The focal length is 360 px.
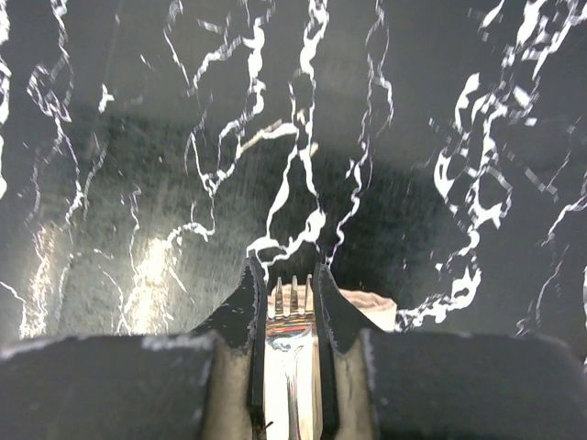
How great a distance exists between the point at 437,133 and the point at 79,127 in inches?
9.15

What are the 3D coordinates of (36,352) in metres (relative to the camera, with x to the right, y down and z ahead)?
(-0.024, 0.012, 0.033)

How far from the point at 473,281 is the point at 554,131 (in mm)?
108

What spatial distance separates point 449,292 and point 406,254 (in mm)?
38

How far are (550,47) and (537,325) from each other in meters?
0.18

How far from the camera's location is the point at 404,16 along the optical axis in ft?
0.74

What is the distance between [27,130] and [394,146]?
0.24 m

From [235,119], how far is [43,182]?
0.14 metres

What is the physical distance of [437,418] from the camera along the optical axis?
1.17 inches

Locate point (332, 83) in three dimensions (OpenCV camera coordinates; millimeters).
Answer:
(22, -89, 228)

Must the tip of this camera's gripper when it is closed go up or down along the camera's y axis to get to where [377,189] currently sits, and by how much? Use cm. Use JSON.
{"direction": "up", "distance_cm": 4.2}

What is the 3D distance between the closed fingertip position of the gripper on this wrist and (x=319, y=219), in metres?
0.09

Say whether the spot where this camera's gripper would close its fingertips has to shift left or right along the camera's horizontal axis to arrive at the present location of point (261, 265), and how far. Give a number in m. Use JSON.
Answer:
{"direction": "left", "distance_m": 0.021}

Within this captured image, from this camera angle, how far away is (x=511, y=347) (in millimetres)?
33

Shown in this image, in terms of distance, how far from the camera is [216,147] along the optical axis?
0.761 feet

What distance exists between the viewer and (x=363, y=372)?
41mm

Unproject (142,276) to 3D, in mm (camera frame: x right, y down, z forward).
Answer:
(-103, 35, 238)

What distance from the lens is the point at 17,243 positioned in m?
0.24

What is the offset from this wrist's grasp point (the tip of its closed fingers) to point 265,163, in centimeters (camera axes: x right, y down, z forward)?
(-1.9, -5.8, 8.2)

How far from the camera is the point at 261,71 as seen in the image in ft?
0.75

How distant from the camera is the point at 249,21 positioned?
22.7 cm

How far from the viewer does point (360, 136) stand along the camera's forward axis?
0.23 m
